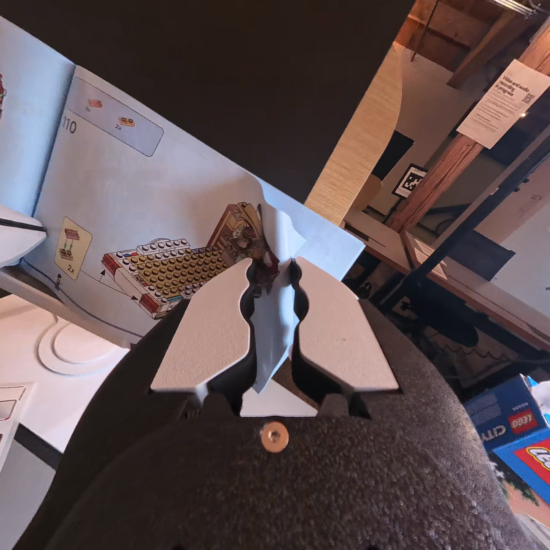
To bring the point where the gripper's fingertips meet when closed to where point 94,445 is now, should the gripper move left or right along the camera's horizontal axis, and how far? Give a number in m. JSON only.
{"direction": "left", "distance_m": 0.040}

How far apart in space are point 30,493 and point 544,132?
587.4 cm

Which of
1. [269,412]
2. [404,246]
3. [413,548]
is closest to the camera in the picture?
[413,548]

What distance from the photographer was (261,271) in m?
0.135

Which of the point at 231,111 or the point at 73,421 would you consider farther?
the point at 73,421

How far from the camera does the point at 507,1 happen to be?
7.896 ft

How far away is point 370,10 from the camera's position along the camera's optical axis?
0.110 m

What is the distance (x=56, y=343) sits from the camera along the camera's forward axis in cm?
25.9

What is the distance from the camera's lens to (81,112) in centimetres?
11.9

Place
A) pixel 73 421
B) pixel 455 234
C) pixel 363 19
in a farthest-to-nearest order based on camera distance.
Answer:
pixel 455 234
pixel 73 421
pixel 363 19

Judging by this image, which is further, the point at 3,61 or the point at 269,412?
the point at 269,412

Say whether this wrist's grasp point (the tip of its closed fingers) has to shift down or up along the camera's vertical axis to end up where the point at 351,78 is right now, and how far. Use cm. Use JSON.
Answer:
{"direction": "up", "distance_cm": 9.2}

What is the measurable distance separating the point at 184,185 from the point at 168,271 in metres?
0.051

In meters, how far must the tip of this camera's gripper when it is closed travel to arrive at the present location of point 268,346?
0.056

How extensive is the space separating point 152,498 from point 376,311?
0.081 m

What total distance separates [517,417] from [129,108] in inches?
14.14

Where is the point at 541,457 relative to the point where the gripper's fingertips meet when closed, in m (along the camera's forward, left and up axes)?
(0.033, -0.205, -0.149)

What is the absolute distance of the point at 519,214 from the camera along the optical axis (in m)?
3.446

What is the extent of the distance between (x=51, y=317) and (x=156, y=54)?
316mm

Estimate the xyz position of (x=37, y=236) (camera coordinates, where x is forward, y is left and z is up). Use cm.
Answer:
(13.7, 14.1, 2.3)

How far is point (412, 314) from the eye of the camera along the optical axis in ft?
6.469

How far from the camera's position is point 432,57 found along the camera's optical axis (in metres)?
4.640

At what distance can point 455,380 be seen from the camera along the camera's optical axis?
1.801m

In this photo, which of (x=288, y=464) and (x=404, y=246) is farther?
(x=404, y=246)

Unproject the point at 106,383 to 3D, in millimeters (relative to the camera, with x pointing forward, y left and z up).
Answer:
(64, 47, -30)

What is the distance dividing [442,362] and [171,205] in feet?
8.005

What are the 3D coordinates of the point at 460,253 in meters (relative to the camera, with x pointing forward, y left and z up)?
(1.809, -1.451, 0.170)
